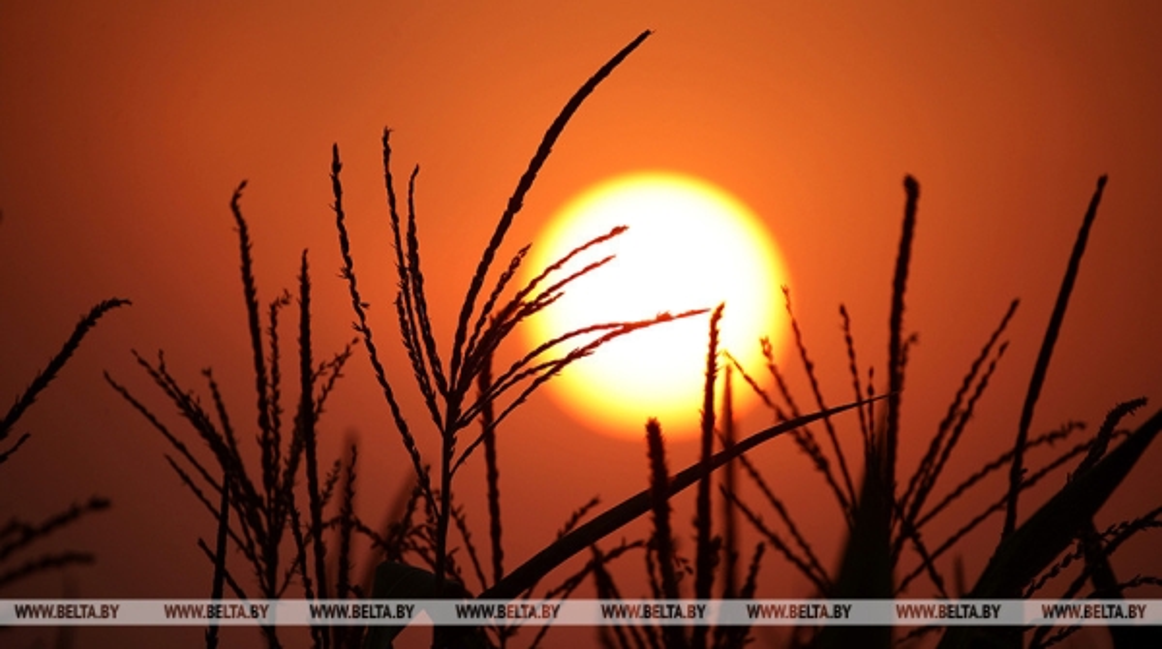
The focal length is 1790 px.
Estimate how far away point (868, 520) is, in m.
1.078
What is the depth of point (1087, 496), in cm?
107.1
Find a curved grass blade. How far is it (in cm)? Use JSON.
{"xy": [636, 510], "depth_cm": 114.9}
